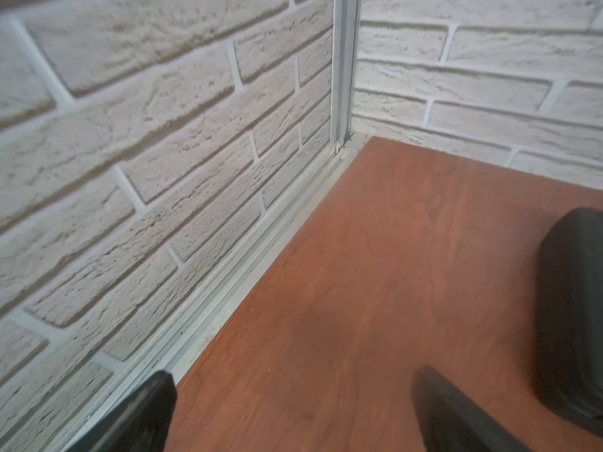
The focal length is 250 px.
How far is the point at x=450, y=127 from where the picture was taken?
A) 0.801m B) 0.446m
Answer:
B
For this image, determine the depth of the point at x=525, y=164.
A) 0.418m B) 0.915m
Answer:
A
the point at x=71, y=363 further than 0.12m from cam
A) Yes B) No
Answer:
A
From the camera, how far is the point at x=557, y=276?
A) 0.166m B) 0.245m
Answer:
B
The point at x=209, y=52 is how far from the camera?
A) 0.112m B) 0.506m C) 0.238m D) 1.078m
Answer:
C
